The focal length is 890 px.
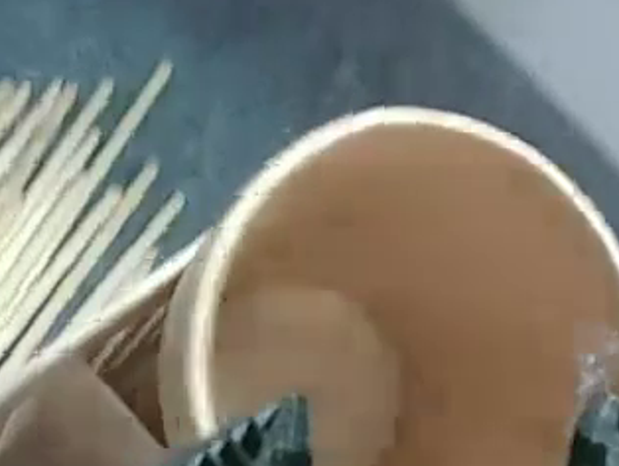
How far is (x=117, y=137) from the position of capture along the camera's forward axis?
33.7 cm

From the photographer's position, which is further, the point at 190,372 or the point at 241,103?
the point at 241,103

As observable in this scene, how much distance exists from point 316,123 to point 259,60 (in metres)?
0.035

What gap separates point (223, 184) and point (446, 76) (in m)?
0.117

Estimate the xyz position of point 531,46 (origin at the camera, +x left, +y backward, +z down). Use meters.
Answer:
(-0.100, -0.397, -0.084)

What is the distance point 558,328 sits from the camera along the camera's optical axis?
181 millimetres

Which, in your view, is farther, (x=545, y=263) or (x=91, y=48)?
(x=91, y=48)

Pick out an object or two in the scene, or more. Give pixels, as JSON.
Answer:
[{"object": "paper cup", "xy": [414, 358]}]

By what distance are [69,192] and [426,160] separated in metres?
0.186

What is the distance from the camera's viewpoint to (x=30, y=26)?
1.139ft

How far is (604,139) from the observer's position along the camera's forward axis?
399 mm

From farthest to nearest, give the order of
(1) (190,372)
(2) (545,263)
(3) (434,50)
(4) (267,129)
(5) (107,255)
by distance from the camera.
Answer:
(3) (434,50)
(4) (267,129)
(5) (107,255)
(2) (545,263)
(1) (190,372)

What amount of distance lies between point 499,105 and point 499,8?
0.043 metres

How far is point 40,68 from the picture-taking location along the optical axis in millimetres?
342

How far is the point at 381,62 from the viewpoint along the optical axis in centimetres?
38.5

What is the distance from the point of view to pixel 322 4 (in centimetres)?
38.8

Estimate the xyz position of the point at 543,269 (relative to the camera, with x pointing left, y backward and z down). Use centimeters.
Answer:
(-4.8, -18.1, 0.8)

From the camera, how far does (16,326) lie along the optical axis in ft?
0.981
